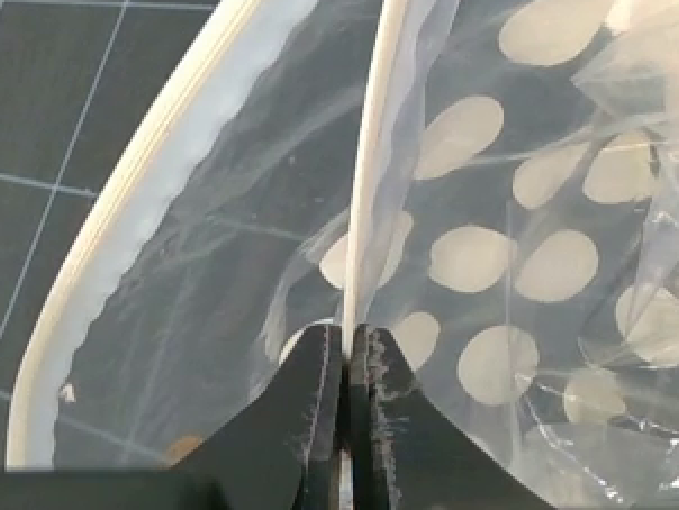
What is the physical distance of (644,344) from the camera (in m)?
0.292

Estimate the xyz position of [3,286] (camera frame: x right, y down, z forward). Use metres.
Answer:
(-0.174, 0.016, 0.461)

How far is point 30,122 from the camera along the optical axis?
48.9 centimetres

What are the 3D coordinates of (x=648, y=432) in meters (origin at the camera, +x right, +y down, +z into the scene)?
(0.103, 0.059, 0.289)

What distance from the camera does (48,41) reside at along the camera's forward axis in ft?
1.647

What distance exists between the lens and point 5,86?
50.8 centimetres

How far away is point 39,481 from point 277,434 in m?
0.061

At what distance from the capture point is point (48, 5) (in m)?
0.512

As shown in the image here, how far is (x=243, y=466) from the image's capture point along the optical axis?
0.287 ft

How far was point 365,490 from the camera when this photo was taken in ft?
0.283

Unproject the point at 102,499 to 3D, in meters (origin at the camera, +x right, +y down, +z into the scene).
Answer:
(-0.009, 0.010, 0.035)

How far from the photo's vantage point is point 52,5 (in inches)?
20.06

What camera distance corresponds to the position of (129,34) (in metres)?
0.472
